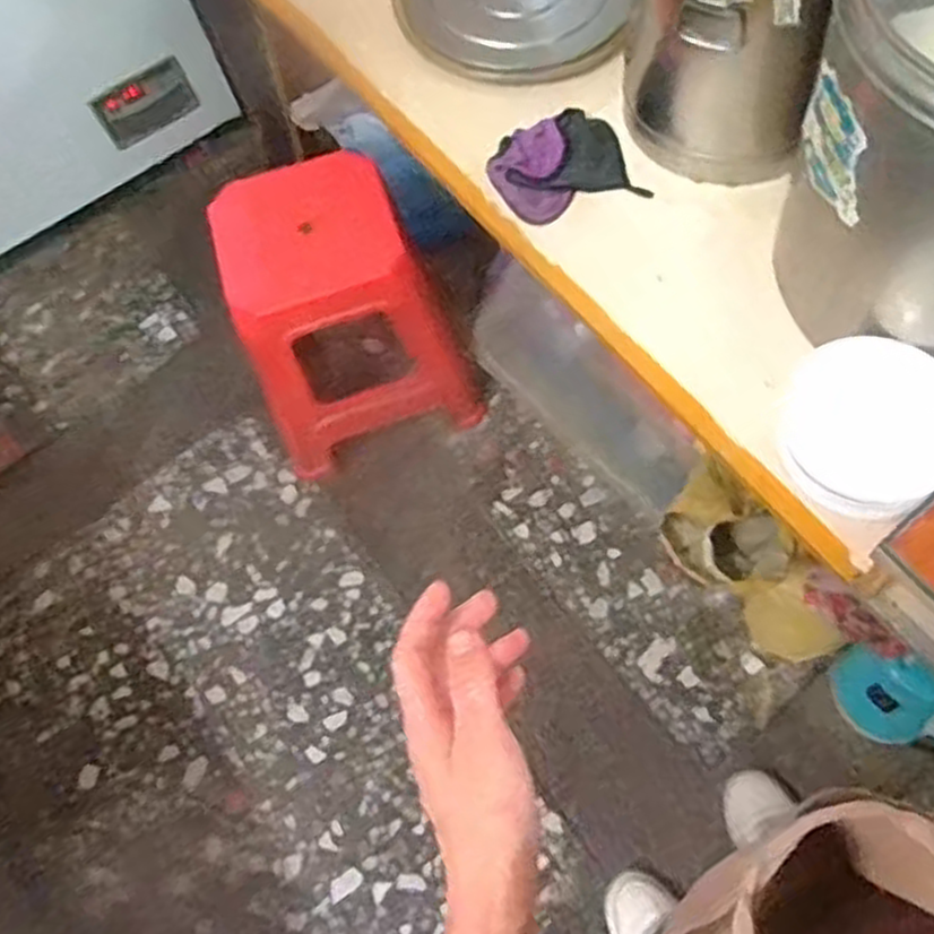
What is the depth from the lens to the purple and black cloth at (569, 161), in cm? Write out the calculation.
Opposite edges: (489, 180), (621, 146)
Actual size parallel to the image plane ≈ 18.0 cm
Size in pixels = √((621 − 489)² + (180 − 146)²) = 136 px
Focal length ≈ 880 px
Distance from the camera = focal length × actual size ÷ size in pixels = 880 × 18.0 ÷ 136 = 116.5 cm
